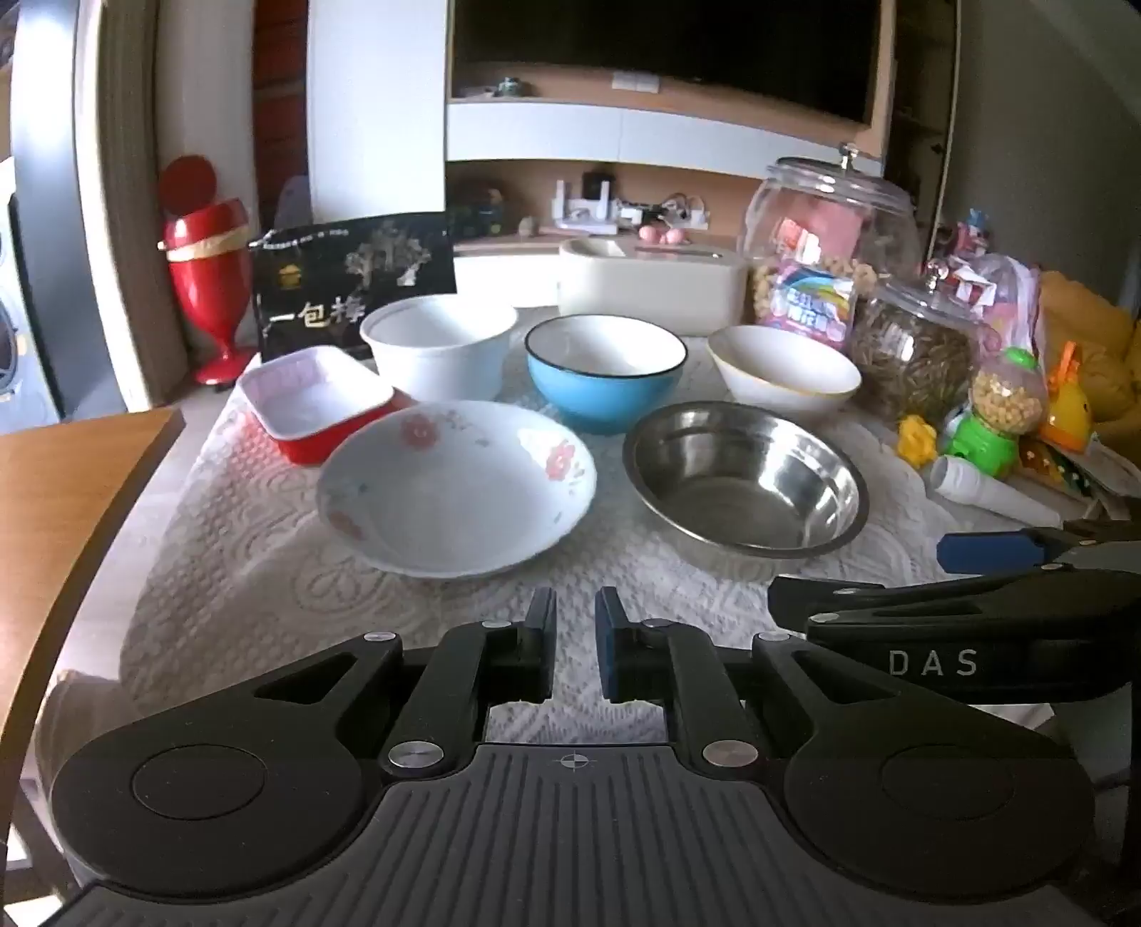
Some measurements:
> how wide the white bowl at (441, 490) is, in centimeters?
18.4
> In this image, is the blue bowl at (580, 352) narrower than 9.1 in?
Yes
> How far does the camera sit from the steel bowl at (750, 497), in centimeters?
39.9
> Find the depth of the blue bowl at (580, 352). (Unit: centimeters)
50.2
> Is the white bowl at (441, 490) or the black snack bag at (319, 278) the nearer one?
white bowl
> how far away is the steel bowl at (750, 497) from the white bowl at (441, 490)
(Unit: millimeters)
235
